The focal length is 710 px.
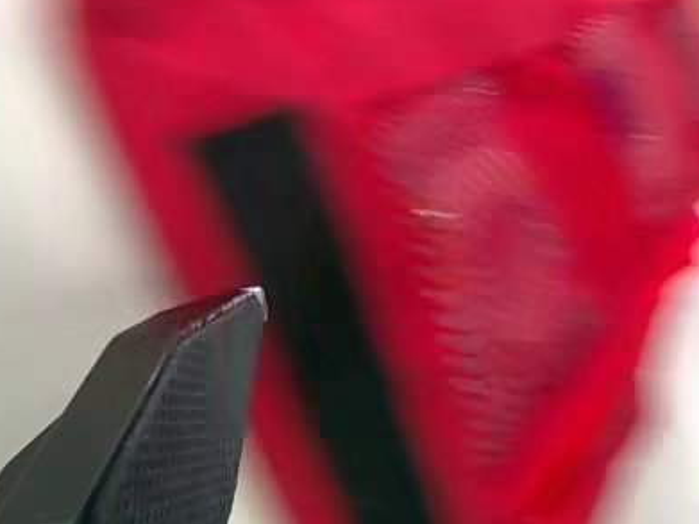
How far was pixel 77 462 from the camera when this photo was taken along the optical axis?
0.06 metres

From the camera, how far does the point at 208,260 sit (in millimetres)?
123

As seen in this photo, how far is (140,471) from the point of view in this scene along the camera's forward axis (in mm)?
65

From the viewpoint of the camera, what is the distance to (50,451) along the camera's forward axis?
6.5 cm

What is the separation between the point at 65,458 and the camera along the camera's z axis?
0.209 feet

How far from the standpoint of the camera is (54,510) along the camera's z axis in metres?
0.06

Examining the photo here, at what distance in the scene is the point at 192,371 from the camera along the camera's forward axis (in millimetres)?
78

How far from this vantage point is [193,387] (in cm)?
7.8
